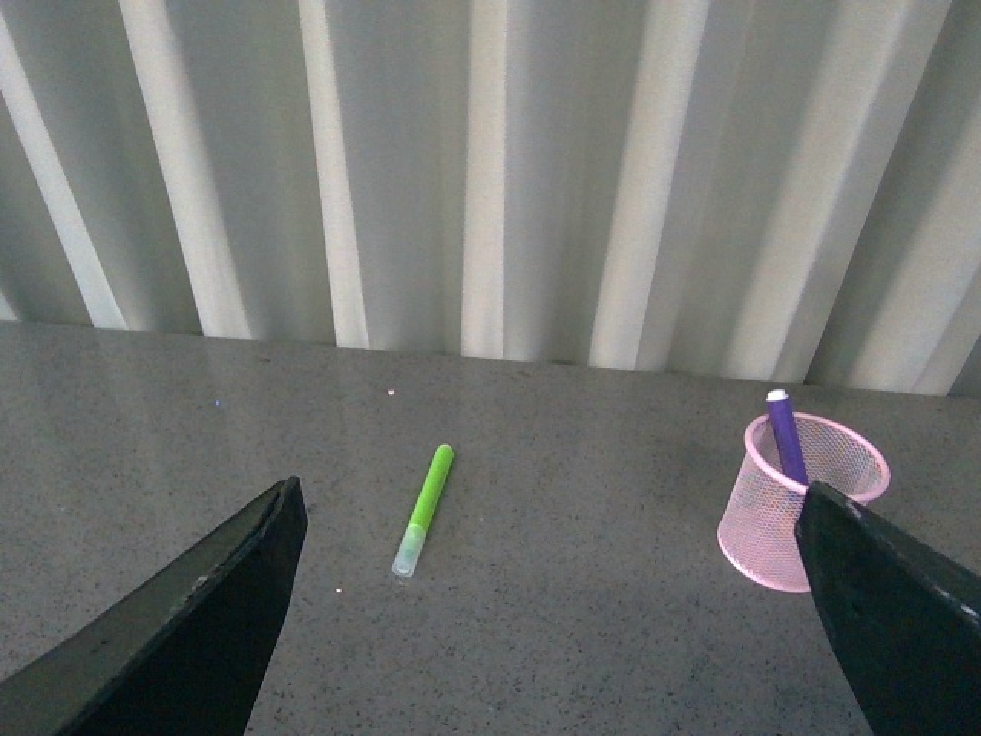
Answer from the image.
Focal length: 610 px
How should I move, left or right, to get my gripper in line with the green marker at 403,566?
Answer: The side of the gripper that the green marker at 403,566 is on is the left.
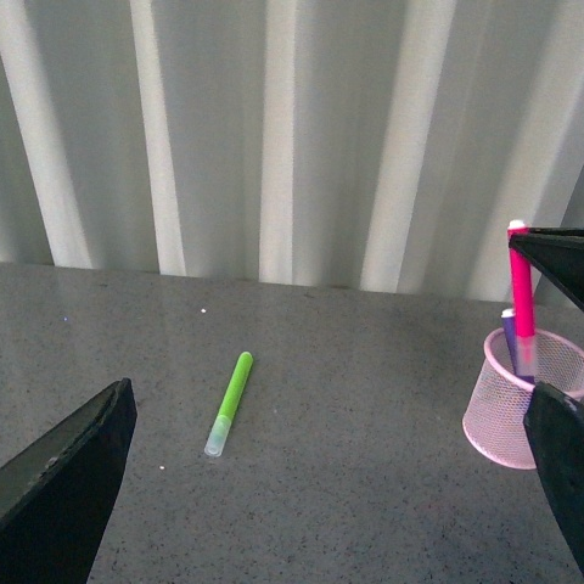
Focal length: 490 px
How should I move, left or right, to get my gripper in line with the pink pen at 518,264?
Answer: The side of the gripper that the pink pen at 518,264 is on is the right.
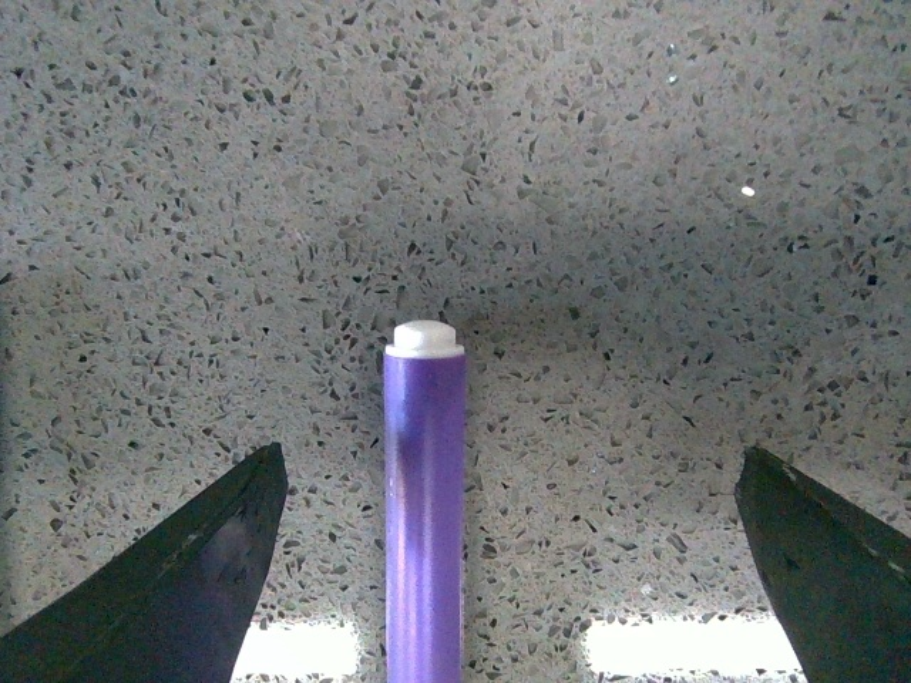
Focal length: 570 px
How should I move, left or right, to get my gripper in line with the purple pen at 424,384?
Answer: The side of the gripper that the purple pen at 424,384 is on is the left.
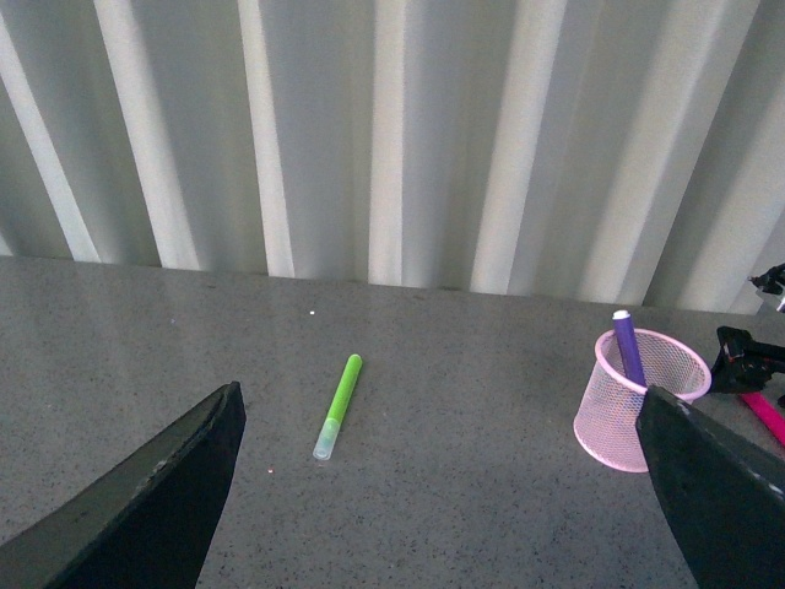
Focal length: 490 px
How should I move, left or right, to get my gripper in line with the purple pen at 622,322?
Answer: The side of the gripper that the purple pen at 622,322 is on is the right.
